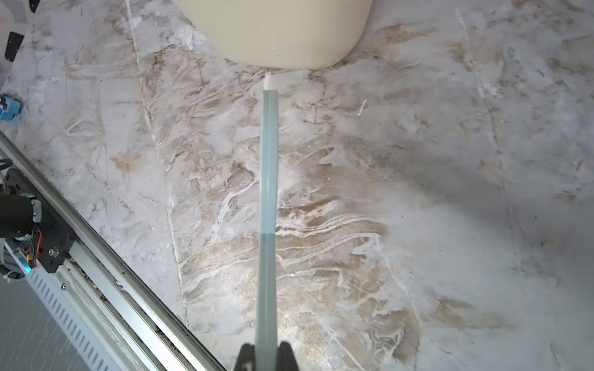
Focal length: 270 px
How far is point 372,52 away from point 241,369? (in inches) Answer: 12.0 in
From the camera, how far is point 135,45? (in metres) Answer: 0.390 m
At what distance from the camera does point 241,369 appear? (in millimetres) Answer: 72 mm
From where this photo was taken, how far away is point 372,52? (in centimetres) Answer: 30.3 cm
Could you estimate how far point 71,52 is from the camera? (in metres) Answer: 0.425 m
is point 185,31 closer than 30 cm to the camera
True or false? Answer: False
